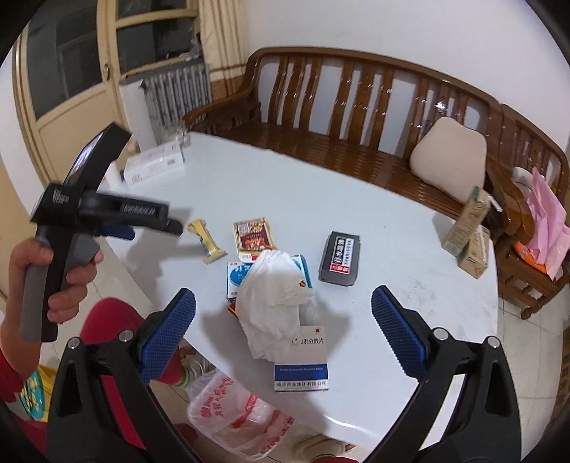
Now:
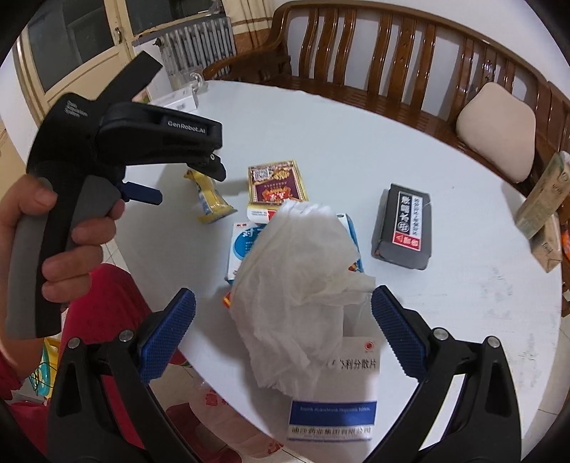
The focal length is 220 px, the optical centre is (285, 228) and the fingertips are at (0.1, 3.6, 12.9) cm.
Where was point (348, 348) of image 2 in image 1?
[304, 331]
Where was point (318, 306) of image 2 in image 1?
[284, 306]
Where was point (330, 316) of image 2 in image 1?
[291, 312]
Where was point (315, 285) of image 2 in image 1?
[282, 294]
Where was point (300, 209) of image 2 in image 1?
[271, 254]
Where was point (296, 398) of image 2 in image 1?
[276, 362]
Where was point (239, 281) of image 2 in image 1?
[240, 292]
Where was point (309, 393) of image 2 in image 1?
[284, 359]
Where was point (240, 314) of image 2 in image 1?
[242, 311]
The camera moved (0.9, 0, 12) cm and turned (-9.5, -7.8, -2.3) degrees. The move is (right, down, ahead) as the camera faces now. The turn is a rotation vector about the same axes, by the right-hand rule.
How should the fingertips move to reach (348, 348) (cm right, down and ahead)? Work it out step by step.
In image 1: (304, 331)
Lens distortion: significant, but it mostly cancels in the depth
With the camera's turn undone = (304, 331) rotated by (9.5, 7.8, 2.3) degrees = (329, 292)
Shift in y = 292 - 348 = -56 px
Pixels from centre = 292 - 228 = 64 px
Depth = (focal length * move down - pixels from centre * move ahead) / shift = (220 * 0 - 64 * 12) / (-56) = (0 - 768) / (-56) = -768 / (-56) = 13.7 cm
Right of the camera ~ 4.6 cm
Down from the camera ~ 8.6 cm
Offset = (right, down, depth) - fingertips = (4.6, 8.6, 13.7) - (0.1, 3.6, 12.9) = (4.5, 5.0, 0.8) cm
If I closed now, would that point be between the fingertips? no
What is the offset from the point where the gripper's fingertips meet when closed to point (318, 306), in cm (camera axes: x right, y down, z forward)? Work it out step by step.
In image 1: (284, 306)
Lens distortion: small
With the camera's turn undone = (284, 306) rotated by (9.5, 7.8, 2.3) degrees = (311, 268)
Shift in y = 268 - 306 = -38 px
Pixels from centre = 268 - 228 = 40 px
Depth = (focal length * move down - pixels from centre * move ahead) / shift = (220 * 0 - 40 * 12) / (-38) = (0 - 480) / (-38) = -480 / (-38) = 12.6 cm
Right of the camera ~ 2.0 cm
Down from the camera ~ 4.7 cm
Offset = (right, down, depth) - fingertips = (2.0, 4.7, 12.6) - (0.1, 3.6, 12.9) = (1.9, 1.1, -0.3) cm
If I closed now, would that point be between the fingertips? yes
